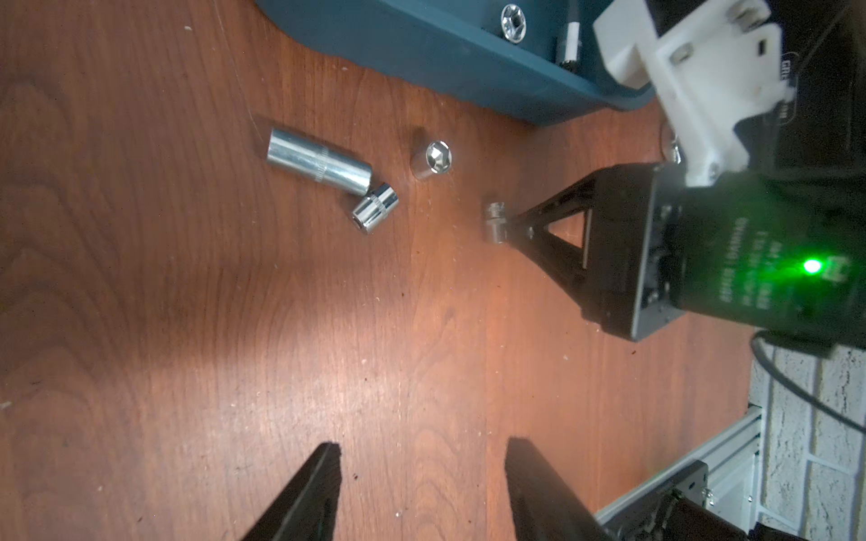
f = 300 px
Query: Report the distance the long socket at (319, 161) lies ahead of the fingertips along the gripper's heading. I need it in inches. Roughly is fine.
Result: 4 inches
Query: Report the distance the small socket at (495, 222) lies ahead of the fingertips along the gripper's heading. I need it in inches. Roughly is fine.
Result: 5 inches
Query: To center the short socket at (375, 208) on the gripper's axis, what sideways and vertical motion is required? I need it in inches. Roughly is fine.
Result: 1 inch to the left, then 2 inches up
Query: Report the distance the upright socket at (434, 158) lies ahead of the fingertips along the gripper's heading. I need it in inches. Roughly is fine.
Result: 5 inches
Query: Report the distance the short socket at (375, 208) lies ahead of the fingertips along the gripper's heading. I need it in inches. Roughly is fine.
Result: 4 inches
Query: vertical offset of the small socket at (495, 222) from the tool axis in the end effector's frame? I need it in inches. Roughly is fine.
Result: 1 inch up
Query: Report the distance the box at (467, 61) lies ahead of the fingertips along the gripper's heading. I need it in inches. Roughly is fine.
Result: 4 inches
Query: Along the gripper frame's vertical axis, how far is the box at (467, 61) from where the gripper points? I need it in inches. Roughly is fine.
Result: 4 inches up
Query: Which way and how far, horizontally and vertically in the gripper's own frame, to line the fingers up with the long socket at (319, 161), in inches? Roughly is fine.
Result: 2 inches to the left, then 3 inches up
